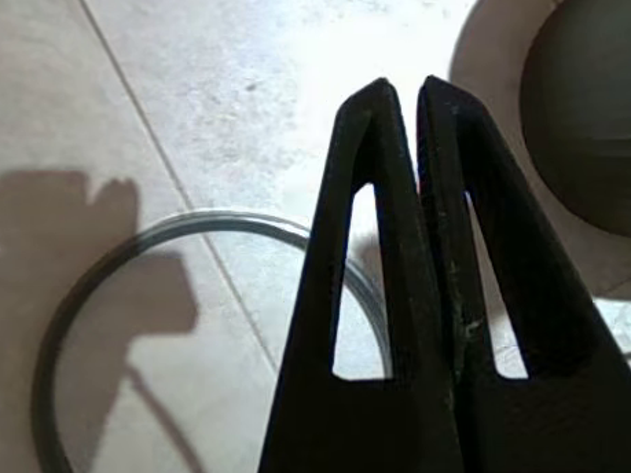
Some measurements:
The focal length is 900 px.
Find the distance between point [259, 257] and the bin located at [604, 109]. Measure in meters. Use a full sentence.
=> The vector from point [259, 257] to the bin located at [604, 109] has a length of 0.267 meters.
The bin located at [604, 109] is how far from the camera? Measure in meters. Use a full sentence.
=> Relative to the camera, the bin located at [604, 109] sits at a depth of 0.485 meters.
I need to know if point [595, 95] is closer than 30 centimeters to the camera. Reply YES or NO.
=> NO
